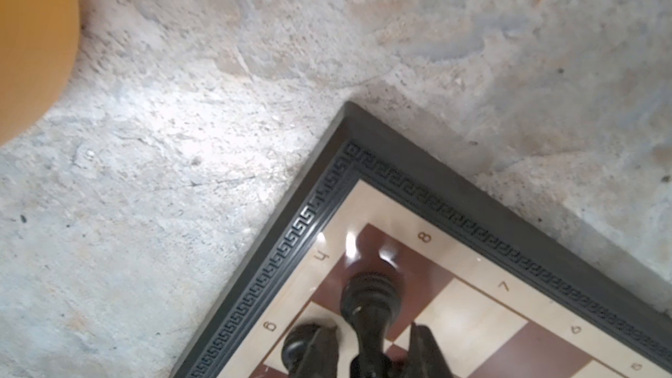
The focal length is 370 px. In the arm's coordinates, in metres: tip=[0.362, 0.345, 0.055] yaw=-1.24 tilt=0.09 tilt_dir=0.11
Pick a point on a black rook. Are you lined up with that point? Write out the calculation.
Black rook: pixel (372, 291)
Spot straight below the gripper: (367, 350)
Error right in the image ≈ 0.002 m
Error up in the image ≈ 0.006 m
Image right, in the arm's axes = (cos(yaw), sin(yaw)) = (cos(-1.24), sin(-1.24)) = (0.325, -0.946)
Image up, in the arm's axes = (-sin(yaw), cos(yaw)) = (0.946, 0.325)
Move = error right × image right + error up × image up = 0.002 × (0.325, -0.946) + 0.006 × (0.946, 0.325) = (0.006, 0.000) m
Target = tip + move = (0.362, 0.345) + (0.006, 0.000) = (0.368, 0.345) m
Distance to move = √(0.006² + 0.000²) = 0.006 m
Lined up (within 0.02 m)? 0.006 < 0.02, so yes
